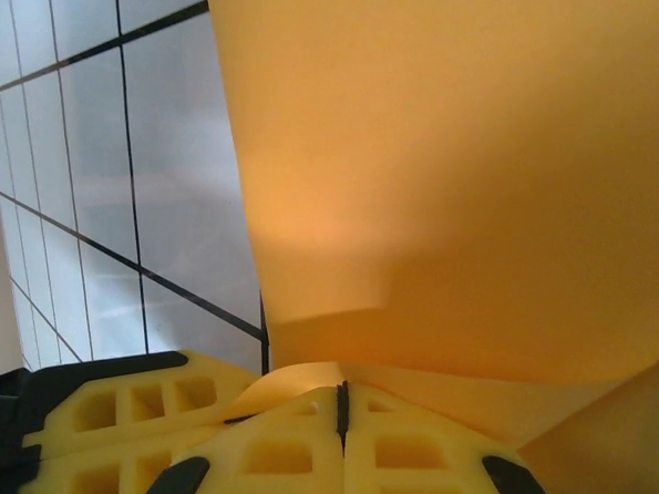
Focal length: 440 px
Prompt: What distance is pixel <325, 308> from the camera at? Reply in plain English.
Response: From the viewpoint of this photo, pixel <325, 308> is 0.112 meters away.

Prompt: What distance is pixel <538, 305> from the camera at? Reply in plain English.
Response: From the viewpoint of this photo, pixel <538, 305> is 0.074 meters away.

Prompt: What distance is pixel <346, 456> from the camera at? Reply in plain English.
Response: From the viewpoint of this photo, pixel <346, 456> is 0.063 meters away.

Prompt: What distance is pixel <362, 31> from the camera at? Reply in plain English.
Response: From the viewpoint of this photo, pixel <362, 31> is 0.091 meters away.

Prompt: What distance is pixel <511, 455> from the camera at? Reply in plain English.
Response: From the viewpoint of this photo, pixel <511, 455> is 0.063 meters away.

